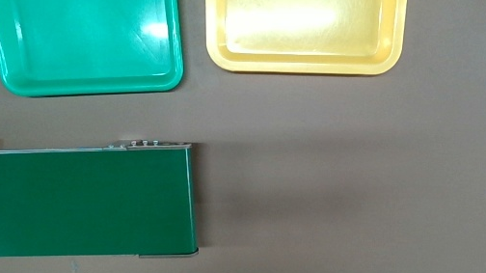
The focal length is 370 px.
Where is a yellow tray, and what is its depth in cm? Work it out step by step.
Position in the image: (303, 2)
Edges: (206, 2), (405, 2)
Span in the image = 405 − 206 = 199 px
Physical span ≈ 26.5 cm
Distance from the camera = focal length × physical span ÷ span in the image = 370 × 26.5 ÷ 199 = 49.3 cm
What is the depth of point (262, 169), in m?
0.564
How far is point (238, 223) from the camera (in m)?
0.584
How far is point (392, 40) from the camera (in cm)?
50.7
